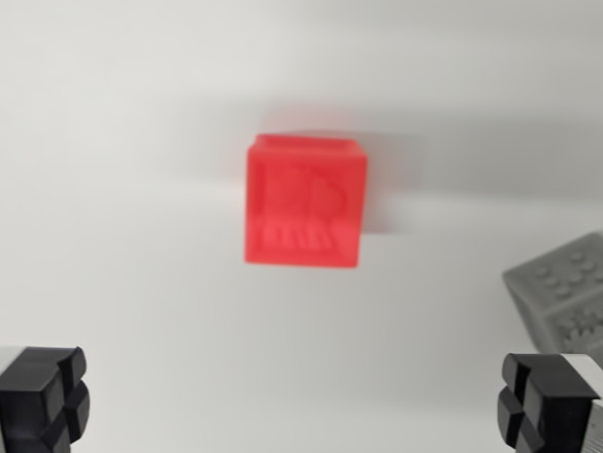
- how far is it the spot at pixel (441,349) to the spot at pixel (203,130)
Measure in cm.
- 19.0 cm.
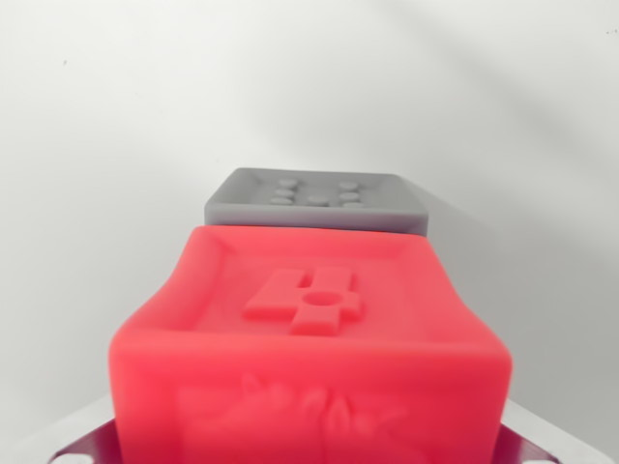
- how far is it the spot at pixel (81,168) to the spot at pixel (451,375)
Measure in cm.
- 14.6 cm.
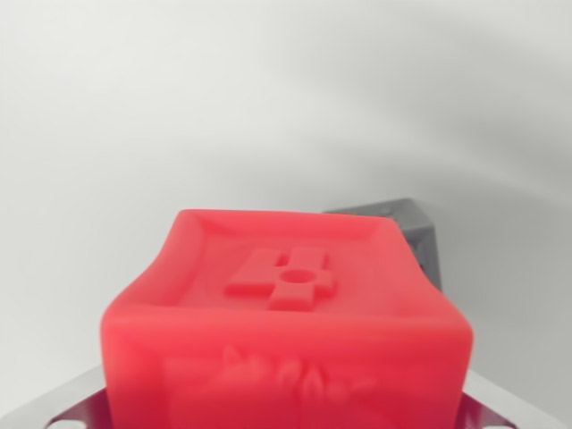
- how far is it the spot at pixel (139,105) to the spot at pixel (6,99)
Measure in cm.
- 7.6 cm.
